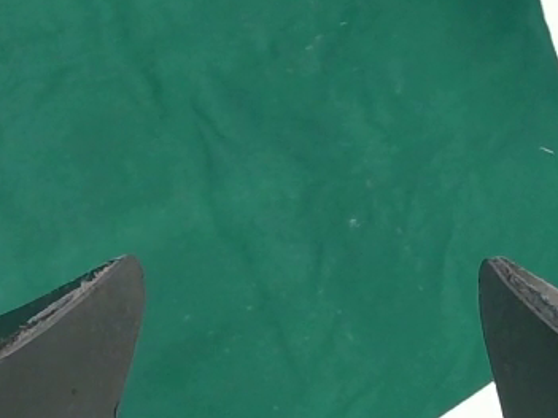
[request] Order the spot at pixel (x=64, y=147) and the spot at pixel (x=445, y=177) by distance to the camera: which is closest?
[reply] the spot at pixel (x=64, y=147)
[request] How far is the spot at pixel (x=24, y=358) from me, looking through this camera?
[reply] 3.8 inches
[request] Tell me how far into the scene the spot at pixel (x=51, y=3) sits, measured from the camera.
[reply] 13.8 inches
